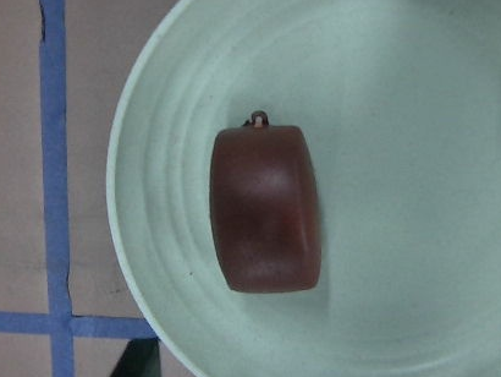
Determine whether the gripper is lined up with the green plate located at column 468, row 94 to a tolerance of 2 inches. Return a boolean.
False
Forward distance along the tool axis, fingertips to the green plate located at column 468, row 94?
Estimated 2.4 inches.
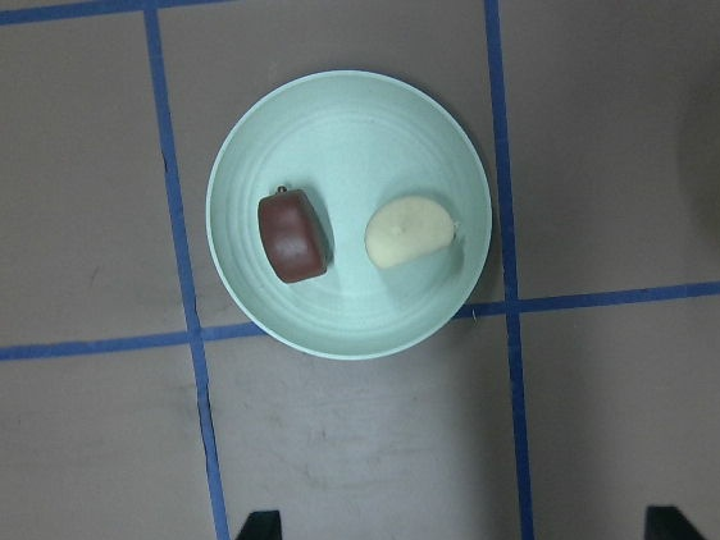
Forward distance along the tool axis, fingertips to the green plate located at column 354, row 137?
Estimated 11.2 inches.
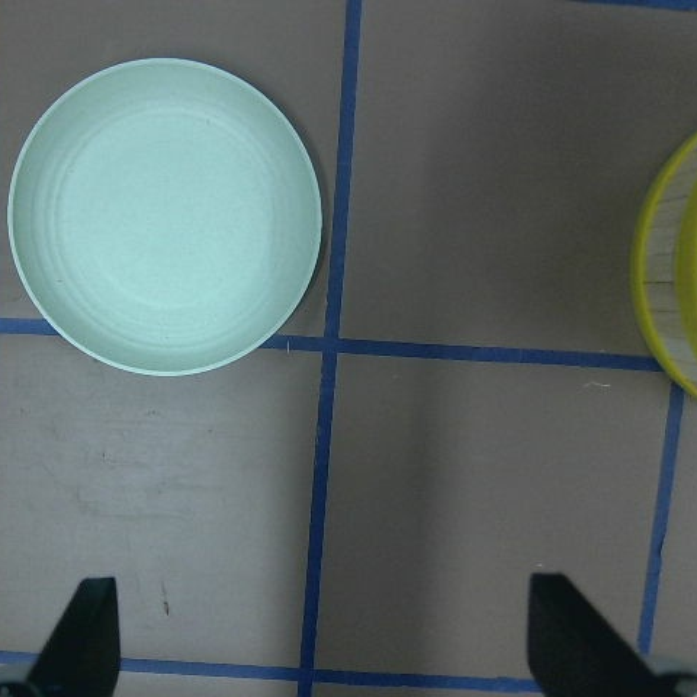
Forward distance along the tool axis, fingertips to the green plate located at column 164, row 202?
Estimated 11.9 inches.
